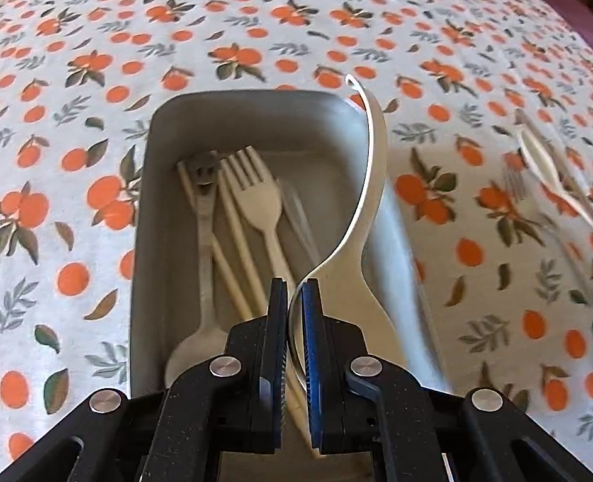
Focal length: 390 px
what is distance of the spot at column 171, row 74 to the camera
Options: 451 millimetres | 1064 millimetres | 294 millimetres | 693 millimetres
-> 294 millimetres
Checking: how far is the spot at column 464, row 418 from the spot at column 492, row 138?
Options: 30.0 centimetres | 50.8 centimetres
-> 30.0 centimetres
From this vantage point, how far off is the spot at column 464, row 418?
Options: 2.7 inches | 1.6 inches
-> 2.7 inches
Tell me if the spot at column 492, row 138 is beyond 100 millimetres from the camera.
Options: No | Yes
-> Yes
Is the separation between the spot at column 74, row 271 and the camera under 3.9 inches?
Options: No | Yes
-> No
